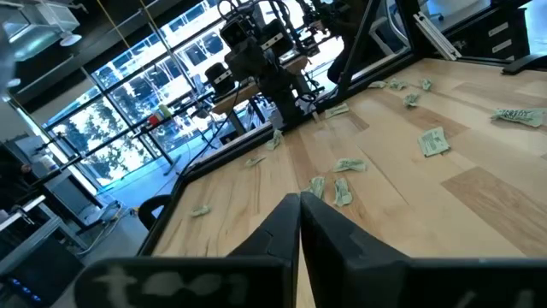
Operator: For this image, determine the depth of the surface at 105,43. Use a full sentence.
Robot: The range from the camera to the surface at 105,43 is 393.6 cm.
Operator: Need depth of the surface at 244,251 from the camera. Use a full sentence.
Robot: The surface at 244,251 has a depth from the camera of 6.3 cm.
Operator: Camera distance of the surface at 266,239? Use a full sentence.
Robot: From where the picture was taken, the surface at 266,239 is about 6.8 cm away.
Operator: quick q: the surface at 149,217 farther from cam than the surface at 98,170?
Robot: no
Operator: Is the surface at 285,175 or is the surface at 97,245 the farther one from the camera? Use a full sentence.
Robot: Between the surface at 285,175 and the surface at 97,245, the greater distance from the camera belongs to the surface at 97,245.
